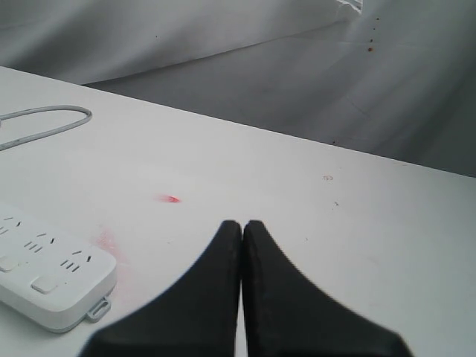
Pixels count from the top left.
Input: Could you estimate how far the power strip at pixel (58, 279) is from the fingertips of the gripper in cm? Return JSON.
Output: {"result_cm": 21.2}
